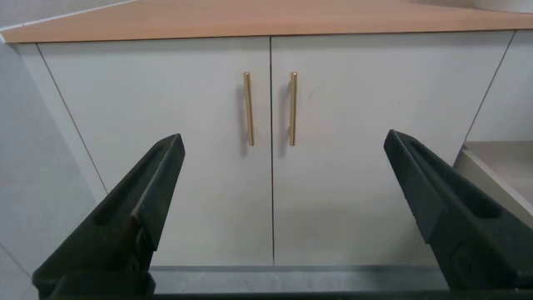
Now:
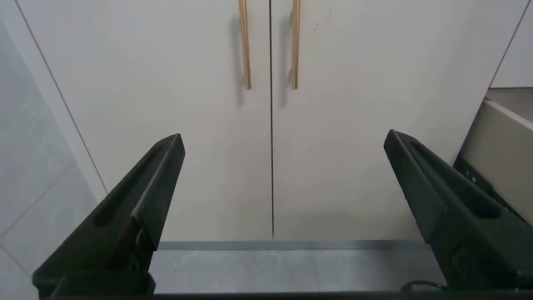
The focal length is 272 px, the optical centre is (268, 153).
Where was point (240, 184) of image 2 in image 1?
[243, 218]
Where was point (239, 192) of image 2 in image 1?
[242, 225]
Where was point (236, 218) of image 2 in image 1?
[239, 246]
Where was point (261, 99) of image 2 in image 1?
[262, 150]
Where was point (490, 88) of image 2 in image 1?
[466, 139]
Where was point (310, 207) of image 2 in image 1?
[307, 237]
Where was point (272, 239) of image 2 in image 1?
[272, 263]
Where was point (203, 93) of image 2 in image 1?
[211, 145]
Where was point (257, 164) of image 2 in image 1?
[259, 202]
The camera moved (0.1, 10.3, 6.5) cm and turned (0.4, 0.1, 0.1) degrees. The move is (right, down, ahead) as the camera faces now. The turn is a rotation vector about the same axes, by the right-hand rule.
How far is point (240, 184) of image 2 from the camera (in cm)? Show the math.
Same point in image 1: (243, 218)
Lens distortion: small
Without the rotation = (243, 218) rotated by (-0.4, -0.1, -0.1) degrees = (243, 220)
Shift in y = 220 - 184 = 36 px
Pixels from centre = 220 - 153 = 67 px
Depth = (focal length * move down - pixels from centre * move ahead) / shift = (272 * 10.3 - 67 * 6.5) / 36 = (2801.6 - 435.5) / 36 = 2366.1 / 36 = 65.7 cm
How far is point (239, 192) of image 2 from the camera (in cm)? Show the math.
Same point in image 1: (242, 225)
Lens distortion: small
Without the rotation = (242, 225) rotated by (-0.4, -0.1, -0.1) degrees = (242, 227)
Shift in y = 227 - 192 = 35 px
Pixels from centre = 227 - 153 = 74 px
Depth = (focal length * move down - pixels from centre * move ahead) / shift = (272 * 10.3 - 74 * 6.5) / 35 = (2801.6 - 481) / 35 = 2320.6 / 35 = 66.3 cm
